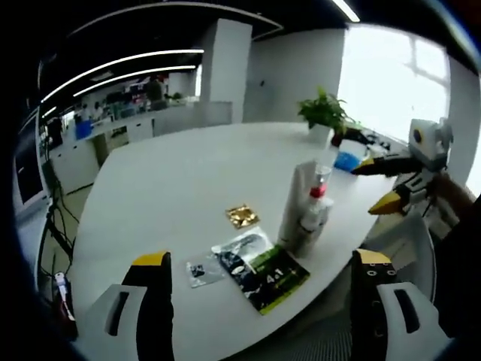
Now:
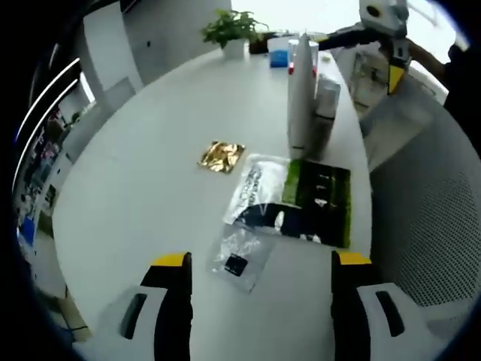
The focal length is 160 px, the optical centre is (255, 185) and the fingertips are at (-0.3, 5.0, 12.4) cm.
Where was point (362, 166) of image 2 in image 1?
[324, 279]
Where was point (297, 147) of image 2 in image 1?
[283, 238]
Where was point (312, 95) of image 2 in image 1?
[299, 210]
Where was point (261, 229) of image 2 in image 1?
[225, 267]
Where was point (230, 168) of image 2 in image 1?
[240, 226]
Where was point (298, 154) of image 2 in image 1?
[282, 243]
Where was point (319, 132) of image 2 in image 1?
[299, 237]
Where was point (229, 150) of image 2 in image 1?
[249, 216]
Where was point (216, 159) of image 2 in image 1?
[238, 216]
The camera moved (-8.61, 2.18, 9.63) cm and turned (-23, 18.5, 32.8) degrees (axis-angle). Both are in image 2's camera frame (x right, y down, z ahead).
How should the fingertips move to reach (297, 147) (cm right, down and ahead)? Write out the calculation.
Same point in image 1: (283, 238)
Lens distortion: small
Corrected for the turn = (283, 238) rotated by (23, -18.5, -32.8) degrees = (238, 166)
Disparity in x = 238 - 297 = -59 px
Pixels from centre = 238 - 255 = -17 px
Depth = (focal length * move right - pixels from centre * move ahead) / disparity = (160 * (-8.61) - (-17) * 9.63) / (-59) = (-1377.6 - (-163.71)) / (-59) = -1213.89 / (-59) = 20.6 cm
Right of the camera ~ 5.7 cm
Down from the camera ~ -5.2 cm
From the fingertips = (right, down, depth) - fingertips = (5.7, -5.2, 20.6) - (-0.3, 5.0, 12.4) = (6.0, -10.2, 8.2) cm
Would the fingertips close on that exact spot? no
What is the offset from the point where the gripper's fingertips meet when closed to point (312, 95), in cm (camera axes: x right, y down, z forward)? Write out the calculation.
Same point in image 1: (299, 210)
Lens distortion: too large to triangulate
Estimated depth ~ 14.3 cm
Right of the camera ~ 6.0 cm
Down from the camera ~ -9.5 cm
From the fingertips = (right, down, depth) - fingertips = (6.0, -9.5, 14.3) - (-0.3, 5.0, 12.4) = (6.3, -14.5, 1.9) cm
Would the fingertips close on that exact spot? no
